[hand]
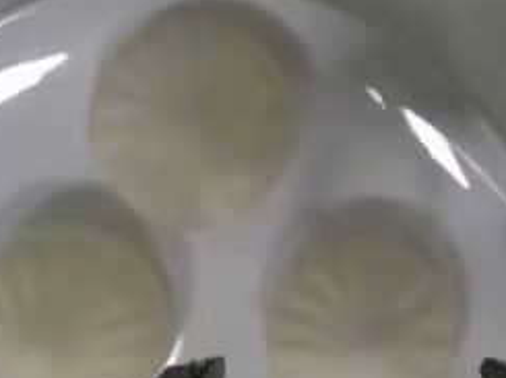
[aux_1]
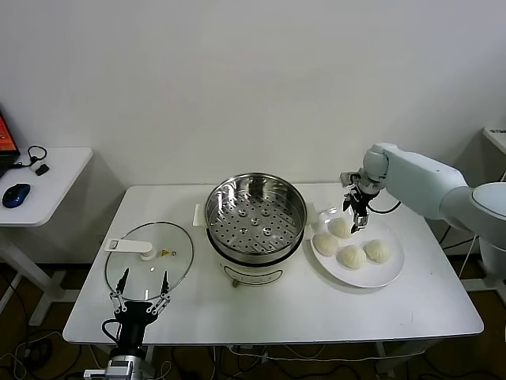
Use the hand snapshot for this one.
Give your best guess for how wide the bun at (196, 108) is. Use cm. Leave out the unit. 7.9
